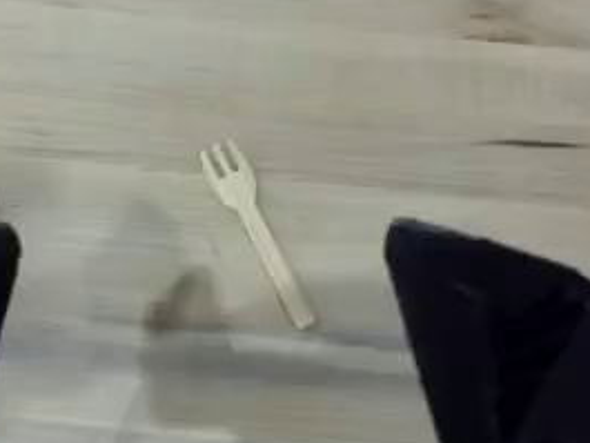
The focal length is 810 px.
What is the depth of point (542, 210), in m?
0.45
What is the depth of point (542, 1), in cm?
46.8
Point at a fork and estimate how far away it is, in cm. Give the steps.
Location: (221, 159)
Edge pixels: (212, 145), (316, 319)
Size in pixels = √((316 − 212)² + (319 − 145)²) = 203 px
Physical size ≈ 11.2 cm
Depth = focal length × physical size ÷ size in pixels = 810 × 11.2 ÷ 203 = 44.7 cm
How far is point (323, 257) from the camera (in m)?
0.45
